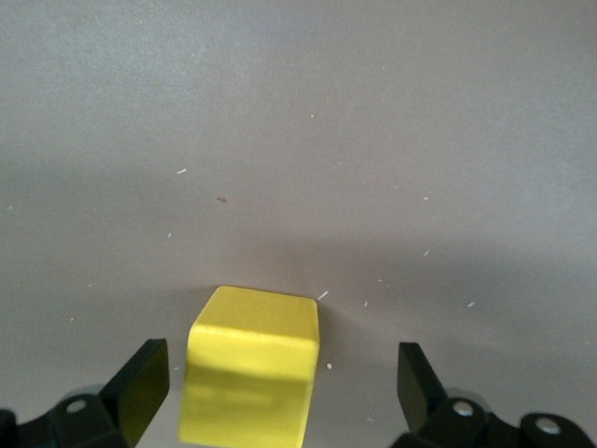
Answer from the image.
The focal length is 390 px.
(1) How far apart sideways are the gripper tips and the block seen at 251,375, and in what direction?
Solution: 1.2 centimeters left
